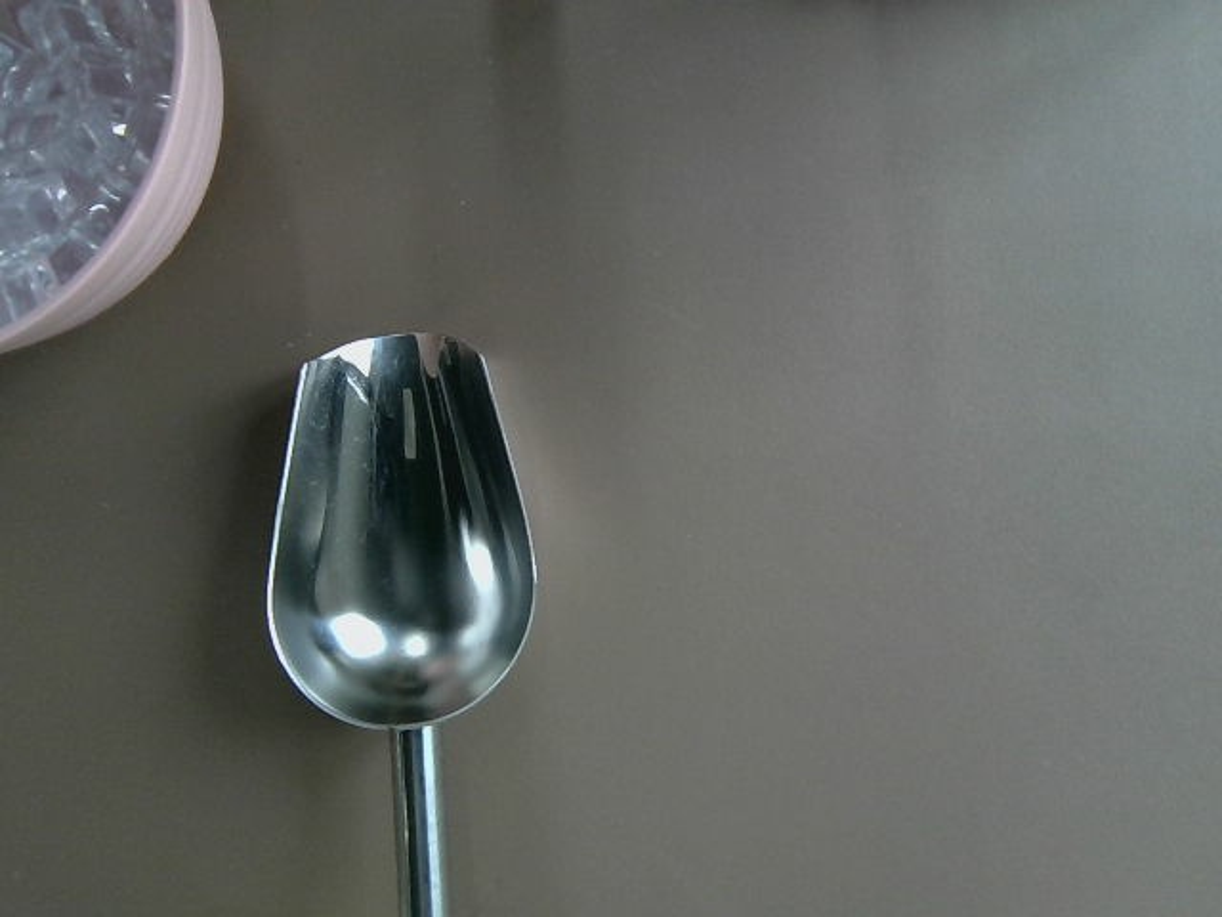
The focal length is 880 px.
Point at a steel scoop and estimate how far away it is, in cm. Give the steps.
Location: (401, 581)
Endpoints: (269, 606), (523, 638)
Size in the image = sqrt((523 - 269)^2 + (638 - 606)^2) = 256 px
Real size ≈ 9.4 cm
Depth = focal length * real size / size in the image = 880 * 9.4 / 256 = 32.3 cm
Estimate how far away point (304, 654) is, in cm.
32.2
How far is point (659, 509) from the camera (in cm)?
35.9
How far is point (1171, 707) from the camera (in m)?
0.36
